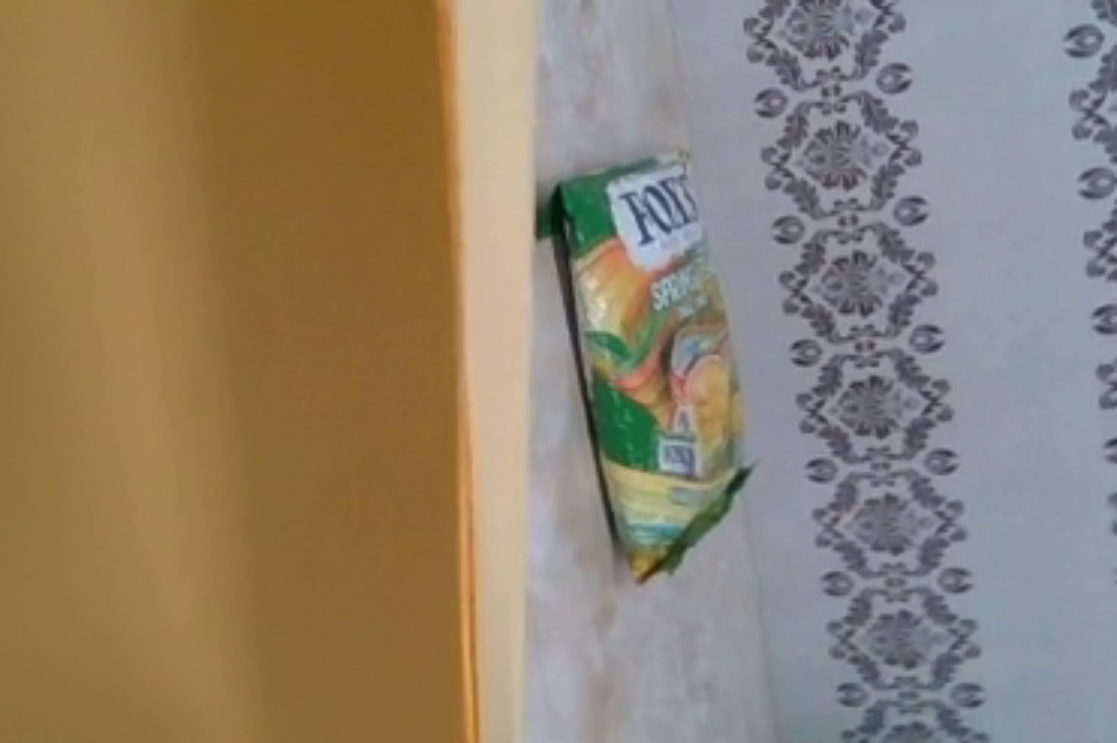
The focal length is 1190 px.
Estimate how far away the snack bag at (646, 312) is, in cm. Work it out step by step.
True size ≈ 13.8 cm
Opposite edges: (617, 168), (693, 540)
Size in pixels = √((693 - 617)² + (540 - 168)²) = 380 px
Distance from the camera = focal length × true size / size in pixels = 1190 × 13.8 / 380 = 43.2 cm
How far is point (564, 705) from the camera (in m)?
0.39
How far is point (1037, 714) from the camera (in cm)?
56.7
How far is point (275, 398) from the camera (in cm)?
12.8
